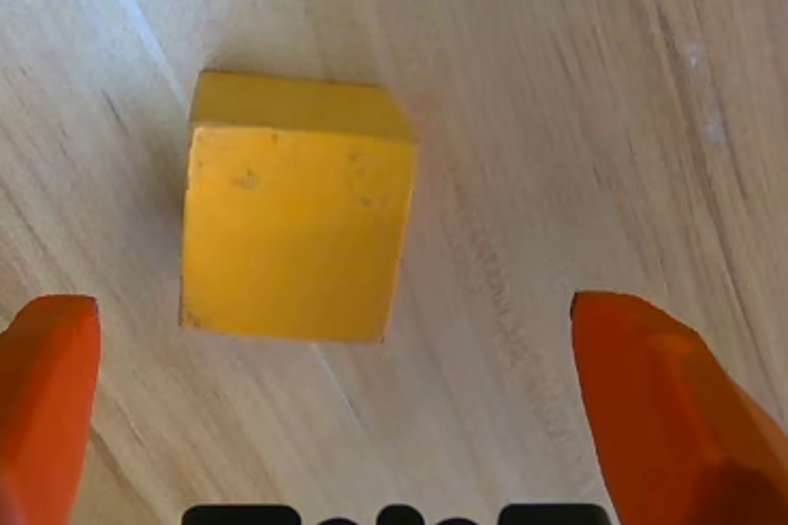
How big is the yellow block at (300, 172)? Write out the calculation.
Actual size ≈ 5.0 cm
Opposite edges: (286, 335), (308, 82)
Size in pixels = √((308 - 286)² + (335 - 82)²) = 254 px
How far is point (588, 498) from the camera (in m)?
0.226
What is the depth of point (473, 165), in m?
0.183
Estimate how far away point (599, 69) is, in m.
0.175
